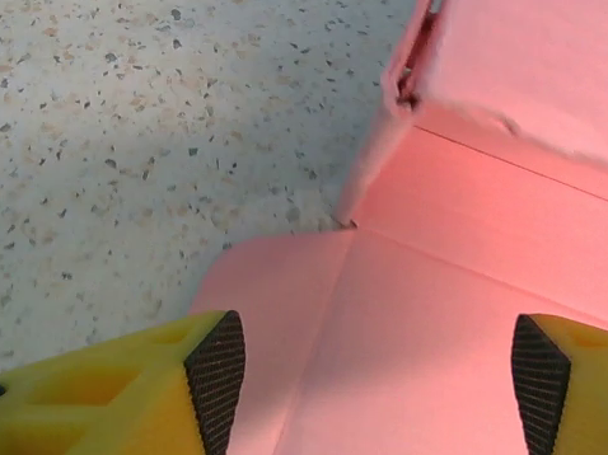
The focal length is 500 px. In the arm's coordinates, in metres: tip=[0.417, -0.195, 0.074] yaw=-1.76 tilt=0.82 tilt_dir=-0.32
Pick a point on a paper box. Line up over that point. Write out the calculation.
Paper box: at (599, 43)
Where the gripper would land: (350, 335)
Error right in the image ~ 0.028 m
Error up in the image ~ 0.042 m
Image right, in the arm's axes = (cos(yaw), sin(yaw)) = (cos(-1.76), sin(-1.76)) = (-0.188, -0.982)
Image up, in the arm's axes = (-sin(yaw), cos(yaw)) = (0.982, -0.188)
Move = error right * image right + error up * image up = 0.028 * (-0.188, -0.982) + 0.042 * (0.982, -0.188) = (0.036, -0.035) m
New position = tip + move = (0.417, -0.195) + (0.036, -0.035) = (0.453, -0.230) m
Distance to move = sqrt(0.036**2 + (-0.035)**2) = 0.050 m
Lined up already (within 0.02 m)? 0.050 >= 0.02, so no
